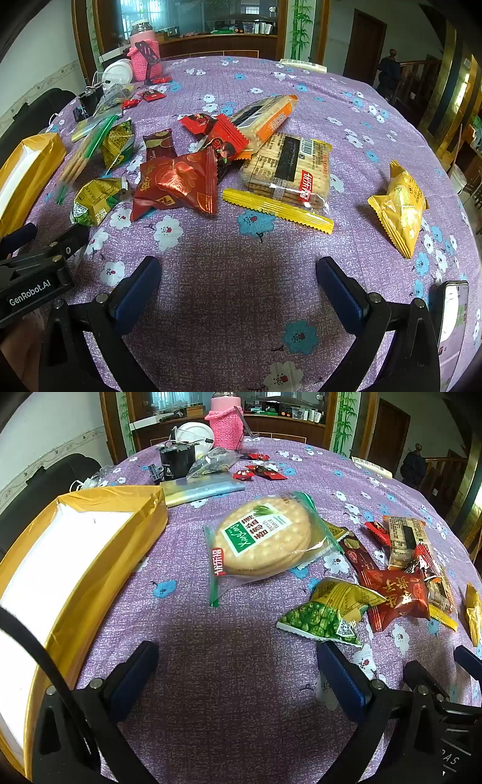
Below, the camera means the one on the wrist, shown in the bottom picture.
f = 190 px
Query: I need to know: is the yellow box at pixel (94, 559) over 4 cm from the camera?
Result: yes
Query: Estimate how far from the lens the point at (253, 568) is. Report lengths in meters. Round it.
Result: Roughly 0.12 m.
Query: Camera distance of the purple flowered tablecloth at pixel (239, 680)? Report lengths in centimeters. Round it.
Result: Depth: 10 cm.
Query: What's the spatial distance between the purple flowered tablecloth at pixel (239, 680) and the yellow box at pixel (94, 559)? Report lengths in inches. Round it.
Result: roughly 5 in
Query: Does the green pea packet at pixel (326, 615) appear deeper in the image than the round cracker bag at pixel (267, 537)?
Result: no
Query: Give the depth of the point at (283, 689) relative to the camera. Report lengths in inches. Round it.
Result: Maybe 4 in.
